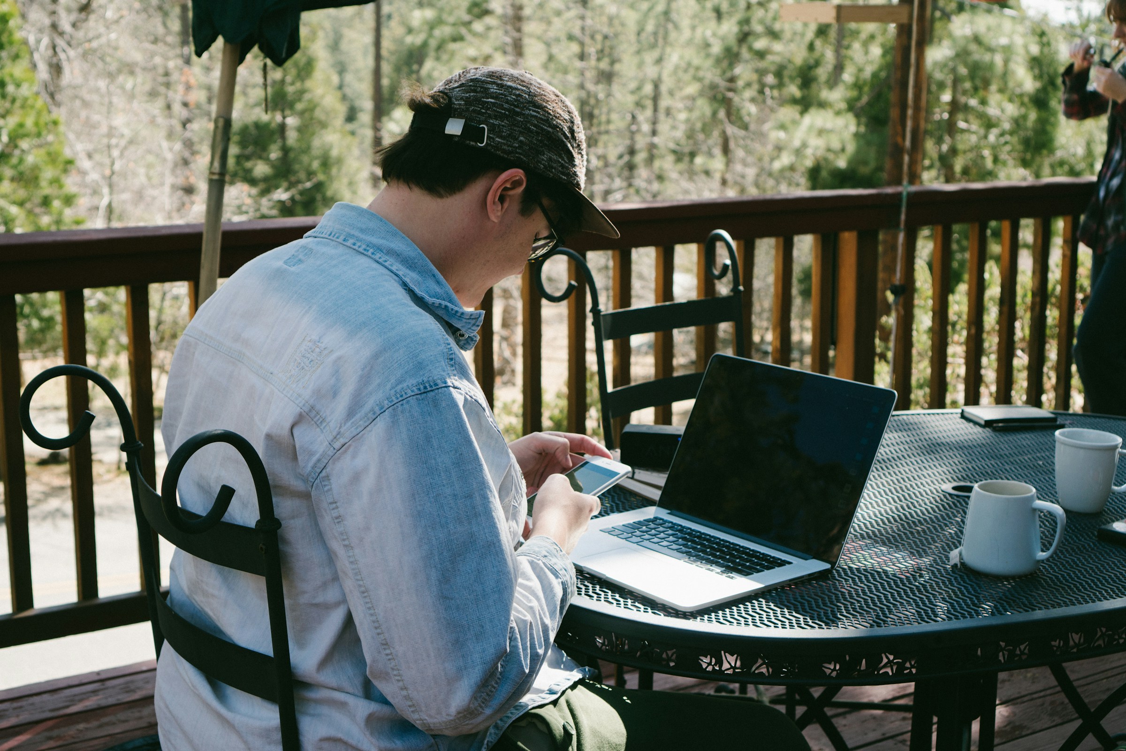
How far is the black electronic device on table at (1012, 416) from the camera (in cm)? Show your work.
Edges: (962, 417), (1057, 417)
Actual span: about 19.5 cm
Apparent span = 1057 - 962 = 95 px
Focal length: about 1030 px
Depth = focal length * actual span / apparent span = 1030 * 19.5 / 95 = 211.4 cm
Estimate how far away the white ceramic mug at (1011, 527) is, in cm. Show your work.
Edges: (964, 528), (1065, 527)
Actual span: about 12.9 cm
Apparent span = sqrt((1065 - 964)^2 + (528 - 527)^2) = 101 px
Depth = focal length * actual span / apparent span = 1030 * 12.9 / 101 = 131.6 cm
